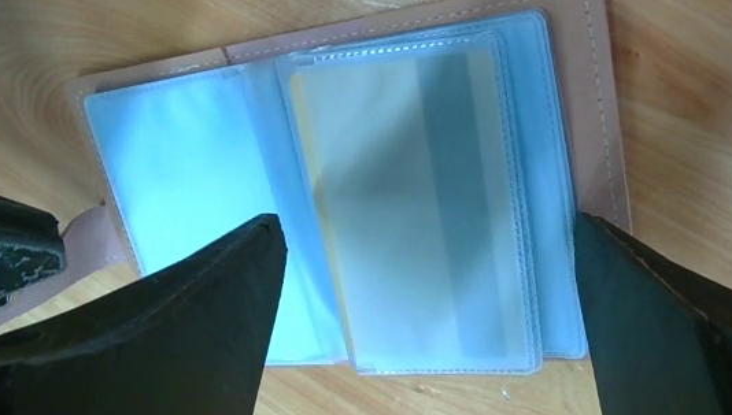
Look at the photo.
Prompt: How far is the surface at (703, 39) from me, looking through this camera? No need to be exact.
Response: 12 cm

Prompt: I want to know how far the surface at (400, 271) is from the surface at (226, 397). No need to be exact.
Response: 6 cm

Prompt: Say the depth of the surface at (453, 195). No need to be exact.
Response: 15 cm

Prompt: Where along the depth axis is the surface at (662, 181), counting from the camera? No need to be exact.
Response: 14 cm

Prompt: Q: distance between the surface at (662, 181) and the surface at (96, 240)? No need to be exact.
Response: 18 cm

Prompt: is the surface at (400, 271) behind the surface at (602, 239) depth-wise
Answer yes or no.
Response: yes

